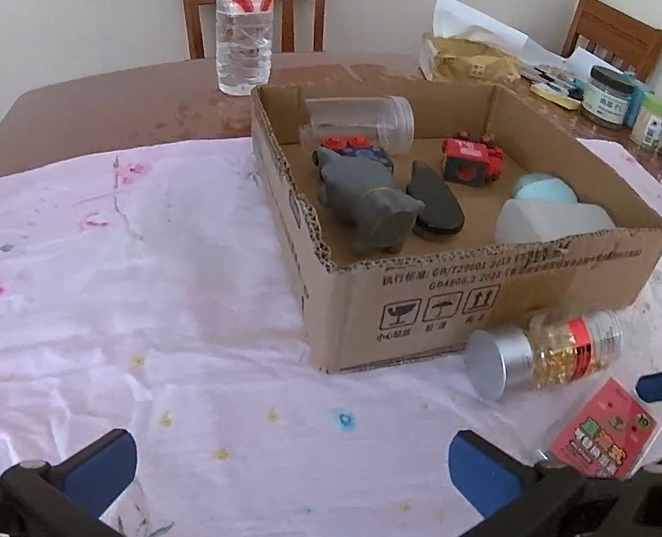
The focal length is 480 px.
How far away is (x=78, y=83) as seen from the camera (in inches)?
22.92

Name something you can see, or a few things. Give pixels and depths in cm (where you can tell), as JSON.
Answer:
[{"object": "grey toy animal", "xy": [367, 201], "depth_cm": 27.9}, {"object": "water bottle", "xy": [244, 11]}, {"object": "pink tablecloth", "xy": [54, 301], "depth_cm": 27.0}, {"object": "clear jar", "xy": [363, 120]}, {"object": "cardboard box", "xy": [479, 301], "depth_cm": 24.2}]

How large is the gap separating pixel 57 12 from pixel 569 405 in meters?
1.352

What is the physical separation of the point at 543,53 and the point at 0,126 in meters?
1.375

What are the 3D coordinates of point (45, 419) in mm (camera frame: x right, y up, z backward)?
(-147, -75, -207)

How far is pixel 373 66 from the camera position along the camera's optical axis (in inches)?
25.60

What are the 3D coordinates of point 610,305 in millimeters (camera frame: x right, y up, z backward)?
(196, -21, -295)

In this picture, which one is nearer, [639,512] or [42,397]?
[639,512]

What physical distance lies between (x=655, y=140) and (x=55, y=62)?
53.43 inches

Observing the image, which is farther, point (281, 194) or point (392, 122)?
point (392, 122)

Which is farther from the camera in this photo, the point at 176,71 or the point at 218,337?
the point at 176,71

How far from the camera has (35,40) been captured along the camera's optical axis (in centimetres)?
100.3

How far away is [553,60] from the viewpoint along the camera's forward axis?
1.210 m

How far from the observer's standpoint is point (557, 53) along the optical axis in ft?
4.859

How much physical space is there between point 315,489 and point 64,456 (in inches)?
4.84

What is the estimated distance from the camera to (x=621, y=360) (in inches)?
10.89

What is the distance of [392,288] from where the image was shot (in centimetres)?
21.5

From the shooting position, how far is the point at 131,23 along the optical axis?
3.536 feet
